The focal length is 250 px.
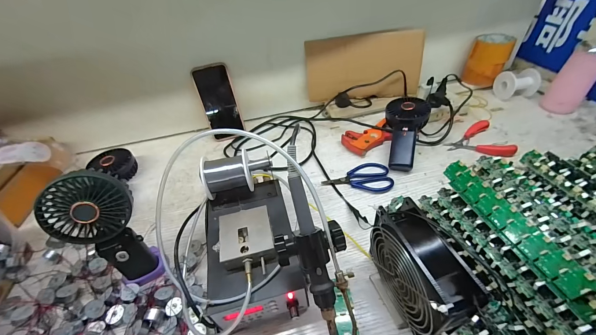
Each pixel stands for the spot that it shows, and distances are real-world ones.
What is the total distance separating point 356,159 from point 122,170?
18.75 inches

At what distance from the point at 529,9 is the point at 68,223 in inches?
39.91

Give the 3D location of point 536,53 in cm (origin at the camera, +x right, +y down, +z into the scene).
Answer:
(62.6, -30.0, 66.8)

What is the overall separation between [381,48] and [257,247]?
19.87 inches

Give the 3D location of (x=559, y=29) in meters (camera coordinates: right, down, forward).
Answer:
(0.625, -0.330, 0.607)

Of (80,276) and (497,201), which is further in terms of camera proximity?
(80,276)

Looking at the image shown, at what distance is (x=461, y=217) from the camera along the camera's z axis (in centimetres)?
36.0

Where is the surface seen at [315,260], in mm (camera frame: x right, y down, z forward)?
(16, 83, 228)

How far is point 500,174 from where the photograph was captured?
0.356 meters

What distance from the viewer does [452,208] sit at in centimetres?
37.1

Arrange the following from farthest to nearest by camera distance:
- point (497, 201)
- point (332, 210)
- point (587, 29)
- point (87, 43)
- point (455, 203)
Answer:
1. point (587, 29)
2. point (87, 43)
3. point (332, 210)
4. point (455, 203)
5. point (497, 201)

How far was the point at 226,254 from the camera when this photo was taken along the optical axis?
29.5cm

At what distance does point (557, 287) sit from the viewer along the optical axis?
0.890 feet

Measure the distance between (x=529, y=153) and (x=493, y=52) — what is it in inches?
11.36

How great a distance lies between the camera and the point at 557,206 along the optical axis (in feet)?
0.997

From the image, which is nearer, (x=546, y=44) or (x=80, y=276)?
(x=80, y=276)

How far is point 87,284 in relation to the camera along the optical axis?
37.0 centimetres

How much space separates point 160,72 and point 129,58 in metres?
0.062

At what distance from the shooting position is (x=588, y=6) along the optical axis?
0.544 meters

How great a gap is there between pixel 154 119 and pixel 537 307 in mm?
731

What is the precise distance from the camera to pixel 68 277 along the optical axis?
0.378 meters

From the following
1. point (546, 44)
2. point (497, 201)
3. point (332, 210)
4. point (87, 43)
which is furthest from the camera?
point (546, 44)
